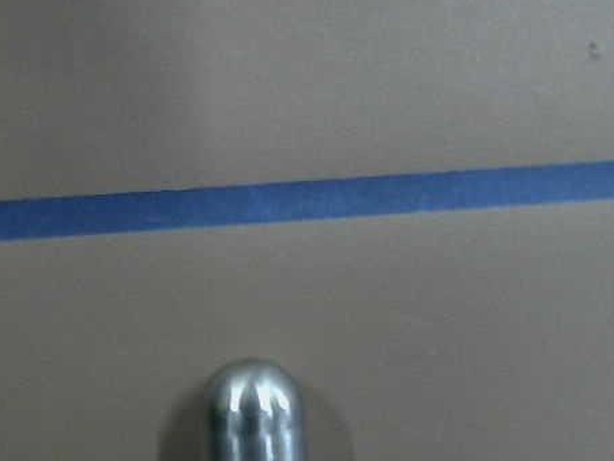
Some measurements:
[INFO] camera-to-spot at <72, 433> distance: 15.2 centimeters
[INFO] spatial distance the spot at <72, 433> to the spot at <417, 303>: 9.0 centimeters
[INFO] spatial distance the spot at <395, 99> to the spot at <396, 196>: 2.4 centimeters
